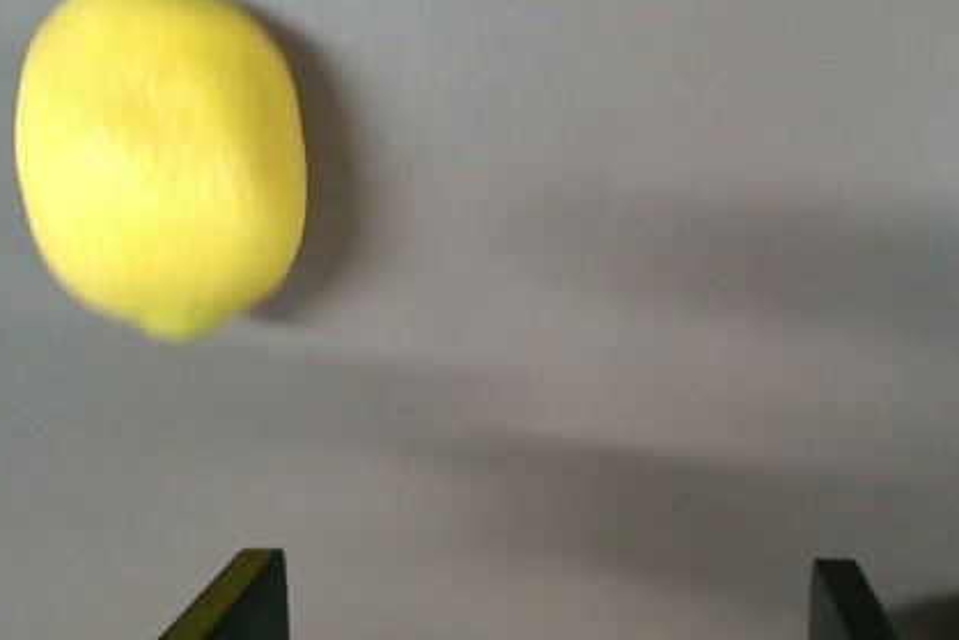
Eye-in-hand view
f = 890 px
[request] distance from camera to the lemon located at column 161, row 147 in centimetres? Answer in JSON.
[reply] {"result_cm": 19.1}
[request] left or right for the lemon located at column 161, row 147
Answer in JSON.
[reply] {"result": "left"}
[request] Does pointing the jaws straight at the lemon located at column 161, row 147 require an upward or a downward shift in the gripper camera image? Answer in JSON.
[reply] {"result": "up"}
